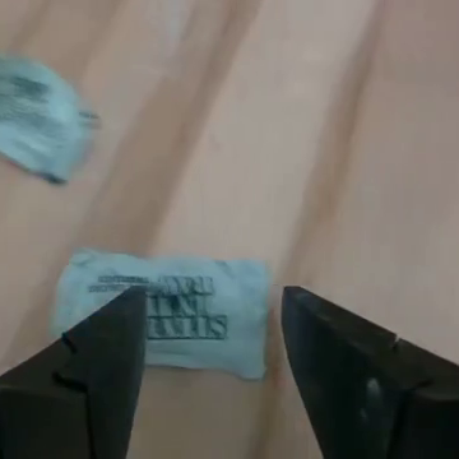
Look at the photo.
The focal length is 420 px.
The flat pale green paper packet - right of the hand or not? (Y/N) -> N
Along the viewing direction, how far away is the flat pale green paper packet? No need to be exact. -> ~4 inches
